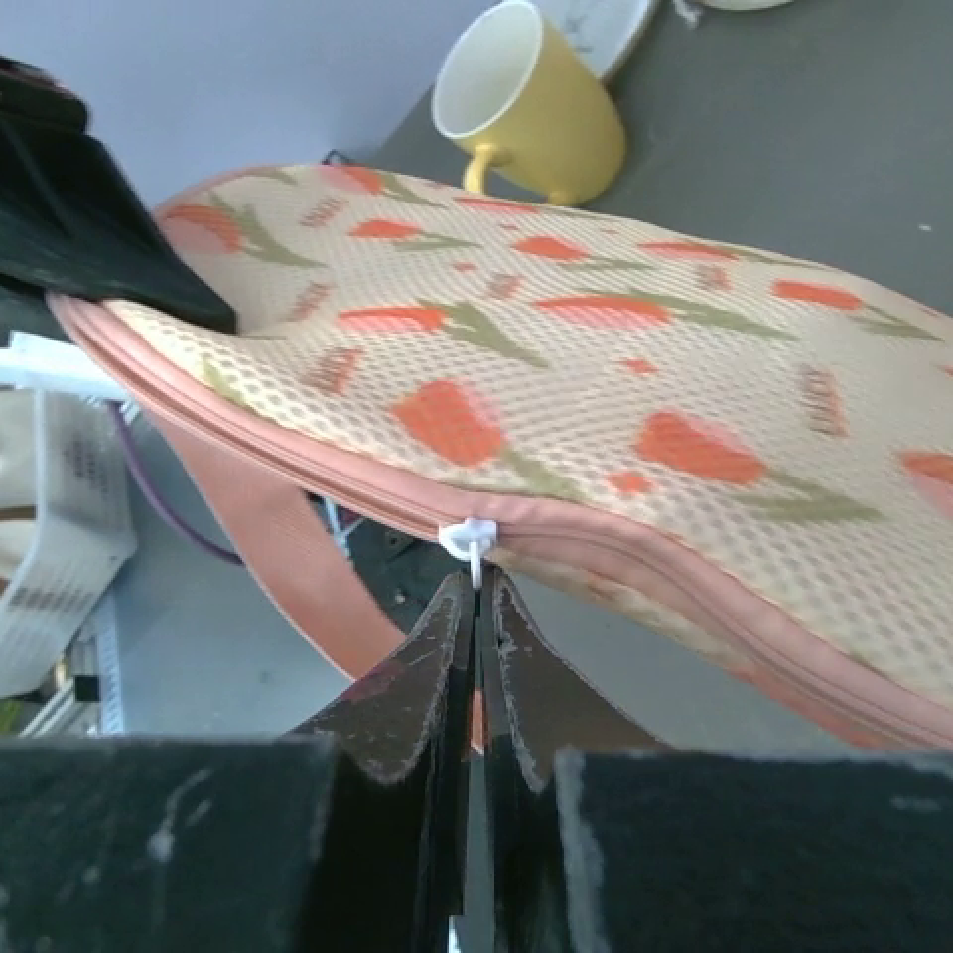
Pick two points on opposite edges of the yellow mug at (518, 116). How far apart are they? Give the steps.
Actual span ≈ 8.9 cm
Edge pixels: (462, 148), (594, 75)
Span in the image = √((594 - 462)² + (148 - 75)²) = 151 px
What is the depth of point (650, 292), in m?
0.213
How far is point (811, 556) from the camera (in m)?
0.142
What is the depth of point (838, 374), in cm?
19.5
